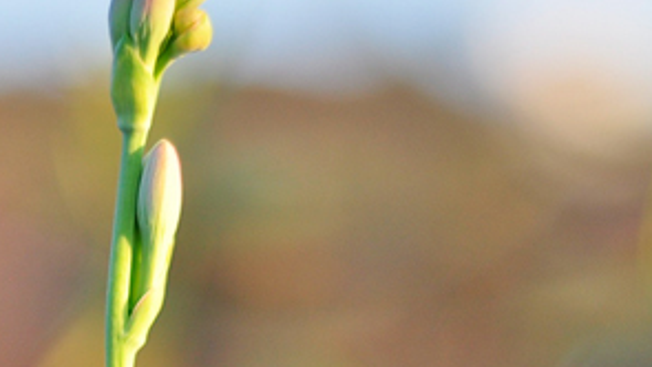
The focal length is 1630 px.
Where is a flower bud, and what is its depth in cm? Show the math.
Location: (153, 237)
Endpoints: (140, 345), (166, 142)
Apparent size = √((166 − 140)² + (345 − 142)²) = 205 px
Physical size ≈ 2.4 cm
Depth = focal length × physical size ÷ apparent size = 1630 × 2.4 ÷ 205 = 19.1 cm
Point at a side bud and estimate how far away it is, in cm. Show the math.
Location: (160, 200)
Endpoints: (155, 253), (164, 140)
Apparent size = √((164 − 155)² + (253 − 140)²) = 113 px
Physical size ≈ 1.3 cm
Depth = focal length × physical size ÷ apparent size = 1630 × 1.3 ÷ 113 = 18.8 cm
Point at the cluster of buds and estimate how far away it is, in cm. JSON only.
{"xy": [158, 27], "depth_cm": 21.2}
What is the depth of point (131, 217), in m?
0.193
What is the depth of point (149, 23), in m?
0.211
